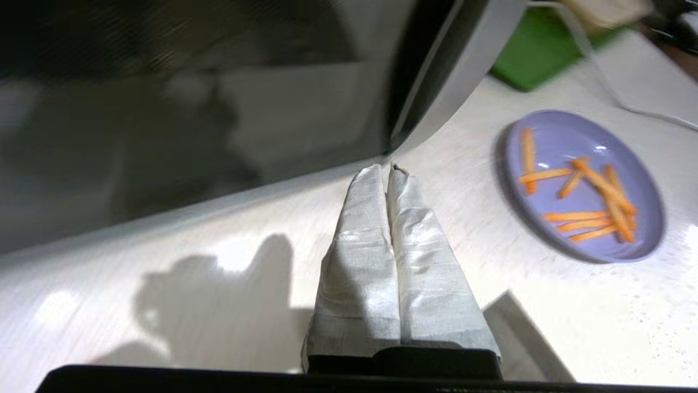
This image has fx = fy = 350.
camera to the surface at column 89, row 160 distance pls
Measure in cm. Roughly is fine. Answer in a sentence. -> The surface at column 89, row 160 has a depth from the camera of 19 centimeters.
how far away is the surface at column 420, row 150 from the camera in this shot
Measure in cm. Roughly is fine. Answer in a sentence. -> The distance from the camera to the surface at column 420, row 150 is 36 centimeters.
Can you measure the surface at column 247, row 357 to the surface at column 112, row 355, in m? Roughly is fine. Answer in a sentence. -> The 3D distance between the surface at column 247, row 357 and the surface at column 112, row 355 comes to 0.09 meters.
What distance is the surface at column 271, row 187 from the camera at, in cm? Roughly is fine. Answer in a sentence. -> The surface at column 271, row 187 has a depth from the camera of 31 centimeters.
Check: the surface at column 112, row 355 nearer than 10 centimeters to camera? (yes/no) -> No
